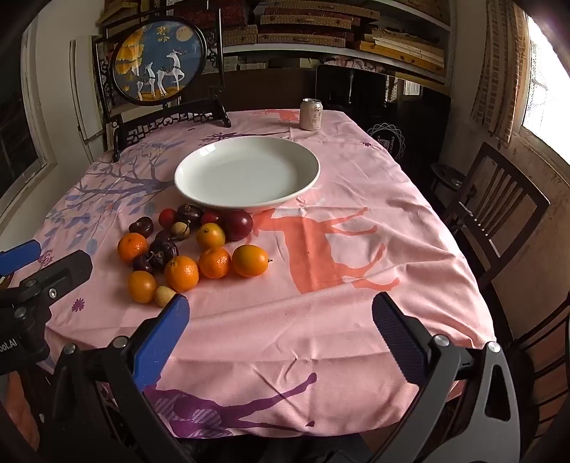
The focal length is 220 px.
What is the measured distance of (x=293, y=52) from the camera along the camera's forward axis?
3.404ft

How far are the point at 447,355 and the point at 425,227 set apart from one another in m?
0.299

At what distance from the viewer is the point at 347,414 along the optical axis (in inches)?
5.32

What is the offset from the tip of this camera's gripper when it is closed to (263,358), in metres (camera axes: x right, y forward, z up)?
(-0.018, 0.042, -0.075)

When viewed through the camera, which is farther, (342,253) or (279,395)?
(342,253)

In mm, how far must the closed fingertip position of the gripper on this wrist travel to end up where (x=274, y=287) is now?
111

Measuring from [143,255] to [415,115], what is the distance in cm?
155.2

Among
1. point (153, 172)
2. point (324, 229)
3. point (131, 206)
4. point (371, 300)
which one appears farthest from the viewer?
point (153, 172)

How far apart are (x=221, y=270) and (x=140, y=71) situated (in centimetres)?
65.5

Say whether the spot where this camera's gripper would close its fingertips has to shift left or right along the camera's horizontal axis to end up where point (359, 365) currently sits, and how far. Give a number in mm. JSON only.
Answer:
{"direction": "right", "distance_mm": 70}

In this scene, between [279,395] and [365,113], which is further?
[365,113]

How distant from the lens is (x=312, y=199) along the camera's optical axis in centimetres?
34.8

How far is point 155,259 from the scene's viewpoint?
23.3cm

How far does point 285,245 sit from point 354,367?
169mm

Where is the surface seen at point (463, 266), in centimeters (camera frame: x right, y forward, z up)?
(25.3, 22.7, -4.7)

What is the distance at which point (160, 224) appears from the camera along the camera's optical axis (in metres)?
0.289

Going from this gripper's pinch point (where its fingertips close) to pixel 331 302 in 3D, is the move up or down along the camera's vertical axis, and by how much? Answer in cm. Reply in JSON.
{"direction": "down", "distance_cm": 3.4}

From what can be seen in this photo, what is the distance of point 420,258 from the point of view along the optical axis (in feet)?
0.819

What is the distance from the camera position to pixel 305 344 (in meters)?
0.184

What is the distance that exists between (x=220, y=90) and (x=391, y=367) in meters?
0.791

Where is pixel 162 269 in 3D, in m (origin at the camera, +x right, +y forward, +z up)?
(-0.145, 0.235, -0.045)

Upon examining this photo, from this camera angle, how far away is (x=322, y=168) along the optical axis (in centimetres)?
41.8

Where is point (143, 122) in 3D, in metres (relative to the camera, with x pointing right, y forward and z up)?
(-0.441, 0.530, 0.350)

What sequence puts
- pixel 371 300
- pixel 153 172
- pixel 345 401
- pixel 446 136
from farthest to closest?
1. pixel 446 136
2. pixel 153 172
3. pixel 371 300
4. pixel 345 401

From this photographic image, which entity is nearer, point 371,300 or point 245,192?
point 371,300

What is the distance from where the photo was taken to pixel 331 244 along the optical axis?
281 millimetres

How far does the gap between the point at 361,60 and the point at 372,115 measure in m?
0.421
